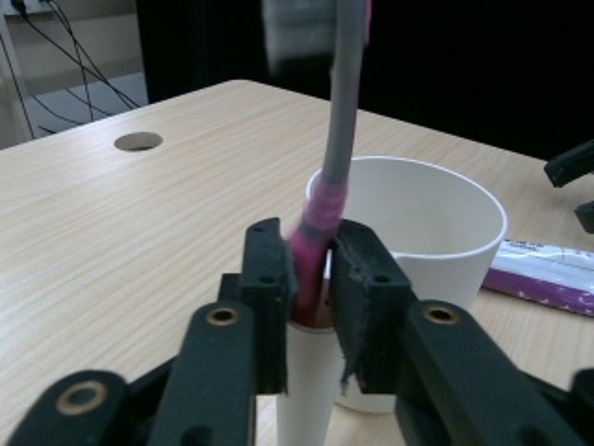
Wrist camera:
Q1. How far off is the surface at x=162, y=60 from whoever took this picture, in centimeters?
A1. Estimated at 132.5 cm.

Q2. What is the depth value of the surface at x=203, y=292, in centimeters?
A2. That's 24.6 cm.

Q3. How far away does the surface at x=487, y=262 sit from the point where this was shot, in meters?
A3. Close to 0.141 m.

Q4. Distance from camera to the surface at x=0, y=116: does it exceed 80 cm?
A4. Yep.

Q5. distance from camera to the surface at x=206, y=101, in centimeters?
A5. About 53.3 cm.

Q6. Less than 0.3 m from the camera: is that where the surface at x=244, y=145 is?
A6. Nope.

